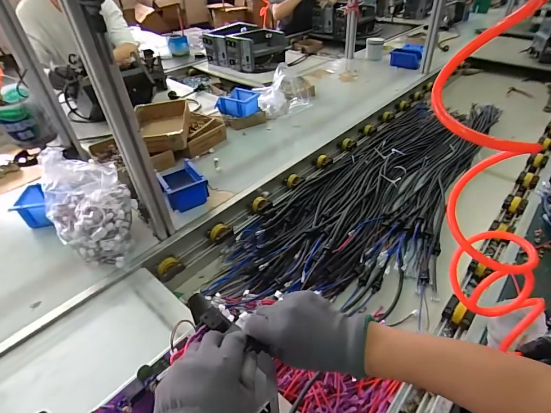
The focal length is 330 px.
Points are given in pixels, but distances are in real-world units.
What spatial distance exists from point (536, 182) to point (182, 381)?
1.034 meters

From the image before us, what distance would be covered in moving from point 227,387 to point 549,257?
2.386 ft

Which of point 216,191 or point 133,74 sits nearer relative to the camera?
point 216,191

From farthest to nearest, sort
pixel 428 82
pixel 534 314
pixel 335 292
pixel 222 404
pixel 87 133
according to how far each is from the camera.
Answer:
1. pixel 428 82
2. pixel 87 133
3. pixel 335 292
4. pixel 534 314
5. pixel 222 404

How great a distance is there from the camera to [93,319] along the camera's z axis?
2.114ft

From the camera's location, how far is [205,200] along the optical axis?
876 mm

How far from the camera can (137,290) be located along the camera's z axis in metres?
0.695

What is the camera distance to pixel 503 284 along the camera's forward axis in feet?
1.958

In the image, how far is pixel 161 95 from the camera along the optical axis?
1530mm

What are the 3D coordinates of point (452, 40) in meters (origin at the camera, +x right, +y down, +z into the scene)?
(1.119, -1.044, 1.970)

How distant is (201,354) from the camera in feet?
1.036

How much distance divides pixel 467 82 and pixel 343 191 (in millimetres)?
1236

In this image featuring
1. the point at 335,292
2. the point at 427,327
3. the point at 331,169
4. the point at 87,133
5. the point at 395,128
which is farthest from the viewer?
the point at 87,133

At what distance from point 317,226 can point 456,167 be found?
56.2 centimetres

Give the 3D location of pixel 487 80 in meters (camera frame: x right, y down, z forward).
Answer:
(1.120, -0.666, 1.635)

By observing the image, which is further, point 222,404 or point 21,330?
point 21,330

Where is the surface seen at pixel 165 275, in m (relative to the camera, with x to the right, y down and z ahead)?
(-0.243, 0.155, 0.747)

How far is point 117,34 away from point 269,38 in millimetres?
733

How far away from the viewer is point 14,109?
46.1 centimetres

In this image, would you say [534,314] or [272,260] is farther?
[272,260]

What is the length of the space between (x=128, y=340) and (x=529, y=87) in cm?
194.6

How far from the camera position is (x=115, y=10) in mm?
1480

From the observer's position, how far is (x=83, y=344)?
0.605m
